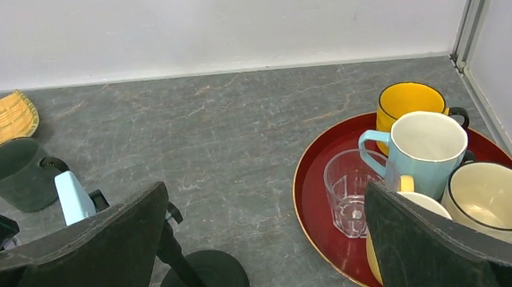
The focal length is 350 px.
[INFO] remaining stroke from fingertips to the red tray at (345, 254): 9.1 cm
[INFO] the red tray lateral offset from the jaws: right: 9.7 cm
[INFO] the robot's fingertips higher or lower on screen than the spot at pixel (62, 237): higher
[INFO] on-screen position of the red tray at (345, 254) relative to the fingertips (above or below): below
